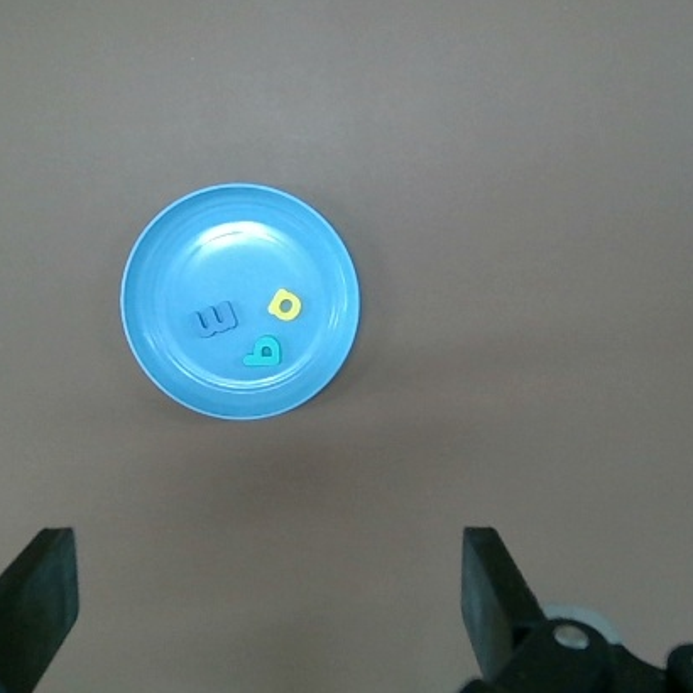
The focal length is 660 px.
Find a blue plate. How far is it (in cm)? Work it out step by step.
Position in the image: (207, 245)
Opposite edges: (120, 302), (360, 302)
Apparent span = 360 − 120 = 240 px
True span ≈ 19.9 cm
Depth = focal length × true span ÷ apparent span = 660 × 19.9 ÷ 240 = 54.7 cm
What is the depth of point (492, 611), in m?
0.122
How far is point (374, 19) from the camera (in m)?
0.546
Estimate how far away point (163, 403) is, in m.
0.575
